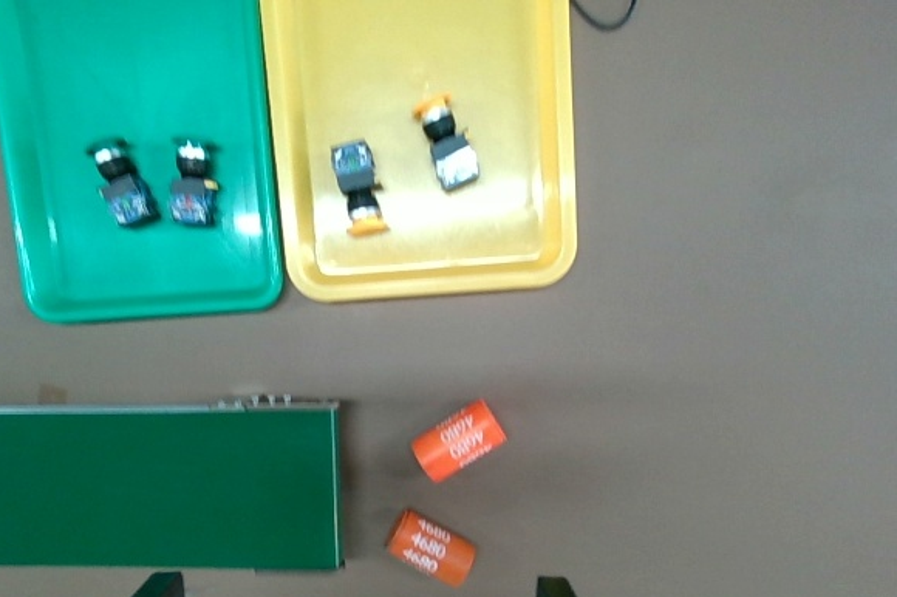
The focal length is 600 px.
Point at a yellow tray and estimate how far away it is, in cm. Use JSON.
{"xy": [351, 62], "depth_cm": 54.7}
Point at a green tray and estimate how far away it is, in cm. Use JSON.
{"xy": [149, 73], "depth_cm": 55.8}
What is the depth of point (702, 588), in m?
0.604
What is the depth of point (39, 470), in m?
0.547
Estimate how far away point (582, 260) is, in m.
0.563
